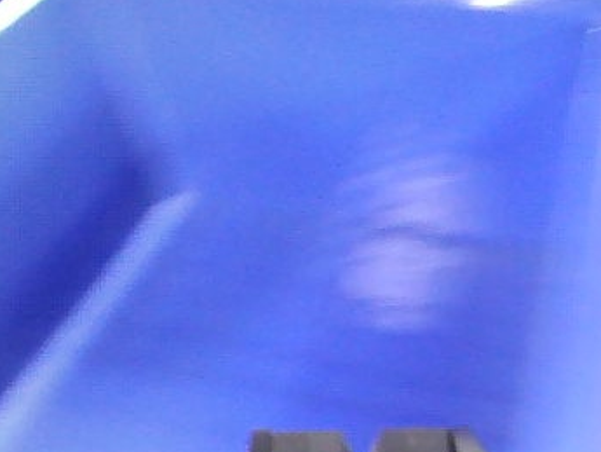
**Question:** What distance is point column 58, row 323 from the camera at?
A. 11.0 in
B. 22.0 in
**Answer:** B

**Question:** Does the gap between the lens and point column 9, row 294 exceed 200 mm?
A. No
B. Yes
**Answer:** B

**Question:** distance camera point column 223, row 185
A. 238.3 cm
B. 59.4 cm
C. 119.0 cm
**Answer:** B

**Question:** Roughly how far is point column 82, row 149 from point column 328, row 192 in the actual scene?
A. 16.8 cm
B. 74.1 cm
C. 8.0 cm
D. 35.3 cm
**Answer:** A

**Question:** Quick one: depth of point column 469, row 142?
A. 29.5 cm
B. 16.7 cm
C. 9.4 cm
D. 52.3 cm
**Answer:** D

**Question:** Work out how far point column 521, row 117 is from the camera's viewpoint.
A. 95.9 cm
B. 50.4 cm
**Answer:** B

